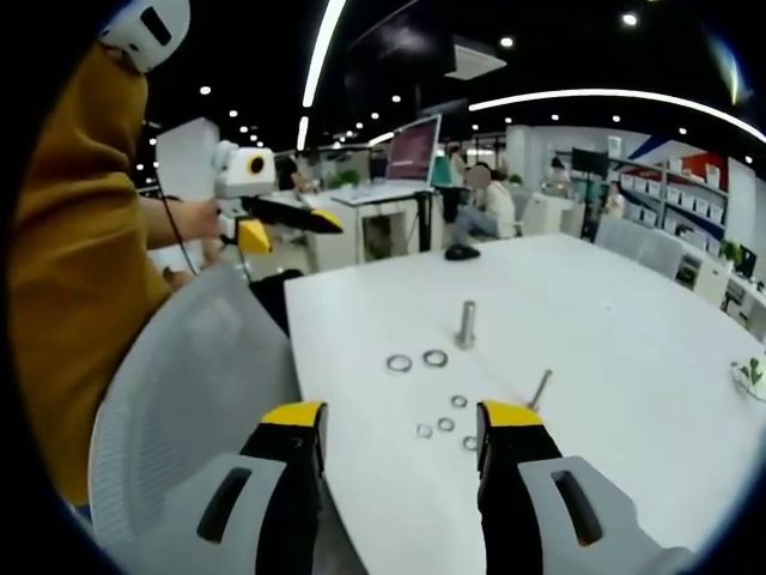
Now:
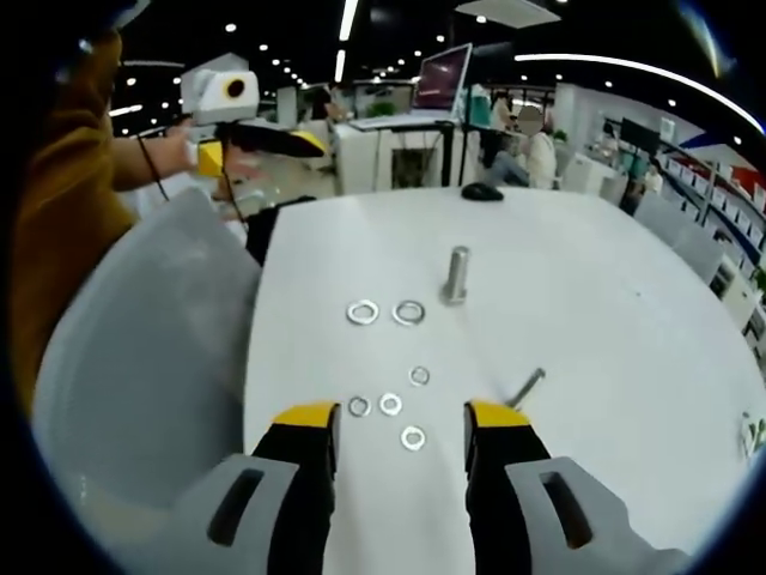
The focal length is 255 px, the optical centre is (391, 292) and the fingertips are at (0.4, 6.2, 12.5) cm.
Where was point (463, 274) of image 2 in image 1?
[472, 323]
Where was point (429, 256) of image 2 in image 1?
[435, 312]
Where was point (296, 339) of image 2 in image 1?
[347, 392]
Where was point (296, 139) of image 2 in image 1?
[315, 217]
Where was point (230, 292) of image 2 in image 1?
[266, 363]
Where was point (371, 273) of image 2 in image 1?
[393, 332]
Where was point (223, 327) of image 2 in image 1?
[266, 395]
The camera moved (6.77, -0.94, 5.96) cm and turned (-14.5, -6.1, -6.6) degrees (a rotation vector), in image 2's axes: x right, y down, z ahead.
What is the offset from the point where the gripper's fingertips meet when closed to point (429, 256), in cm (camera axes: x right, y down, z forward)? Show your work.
Same point in image 1: (435, 312)
Lens distortion: small
Corrected for the turn = (435, 312) rotated by (14.5, 6.1, 6.6) degrees = (465, 254)
Shift in x = 465 - 429 = 36 px
Pixels from centre = 465 - 391 = 74 px
Depth = (focal length * move right - pixels from centre * move ahead) / shift = (255 * 6.77 - 74 * 5.96) / 36 = (1726.35 - 441.04) / 36 = 1285.31 / 36 = 35.7 cm
Right of the camera = (x - centre x) * depth / focal length = (429 - 391) * 35.7 / 255 = 5.3 cm
Down from the camera = (y - centre y) * depth / focal length = (256 - 292) * 35.7 / 255 = -5.0 cm
Offset = (right, down, depth) - fingertips = (5.3, -5.0, 35.7) - (0.4, 6.2, 12.5) = (4.9, -11.2, 23.2) cm
Between the fingers? no
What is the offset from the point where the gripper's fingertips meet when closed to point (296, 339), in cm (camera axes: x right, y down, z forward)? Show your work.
Same point in image 1: (347, 392)
Lens distortion: small
Corrected for the turn = (347, 392) rotated by (14.5, 6.1, 6.6) degrees = (370, 318)
Shift in x = 370 - 296 = 74 px
Pixels from centre = 370 - 391 = -21 px
Depth = (focal length * move right - pixels from centre * move ahead) / shift = (255 * 6.77 - (-21) * 5.96) / 74 = (1726.35 - (-125.16)) / 74 = 1851.51 / 74 = 25.0 cm
Right of the camera: about -10.0 cm
Down from the camera: about 5.0 cm
Offset = (right, down, depth) - fingertips = (-10.0, 5.0, 25.0) - (0.4, 6.2, 12.5) = (-10.4, -1.2, 12.5) cm
Between the fingers? no
